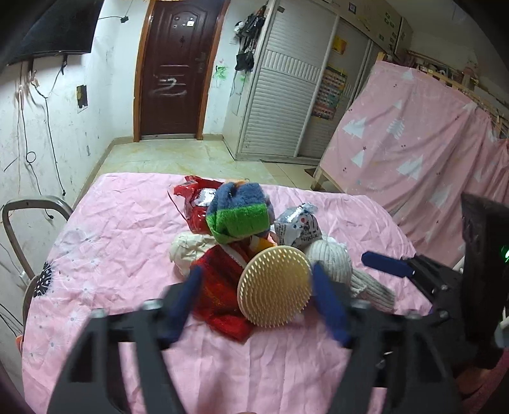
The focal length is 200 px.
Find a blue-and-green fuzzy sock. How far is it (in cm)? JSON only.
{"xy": [239, 217], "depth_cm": 14.7}
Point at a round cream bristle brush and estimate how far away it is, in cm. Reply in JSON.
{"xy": [275, 287], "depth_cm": 13.3}
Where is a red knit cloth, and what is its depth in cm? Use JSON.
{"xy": [219, 287], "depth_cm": 15.3}
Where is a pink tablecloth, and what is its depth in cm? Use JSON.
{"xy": [111, 239], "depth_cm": 17.7}
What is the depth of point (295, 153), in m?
2.258
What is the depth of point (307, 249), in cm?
16.9
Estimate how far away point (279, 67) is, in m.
1.460
